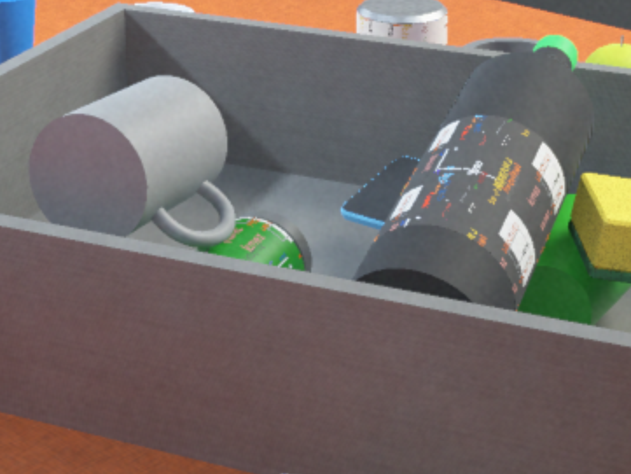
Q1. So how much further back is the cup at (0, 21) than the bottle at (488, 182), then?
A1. 501mm

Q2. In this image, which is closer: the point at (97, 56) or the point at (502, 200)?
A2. The point at (502, 200)

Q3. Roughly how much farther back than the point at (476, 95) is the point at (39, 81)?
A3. 171mm

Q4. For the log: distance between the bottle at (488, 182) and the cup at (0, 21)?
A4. 645mm

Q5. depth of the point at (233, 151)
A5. 1210mm

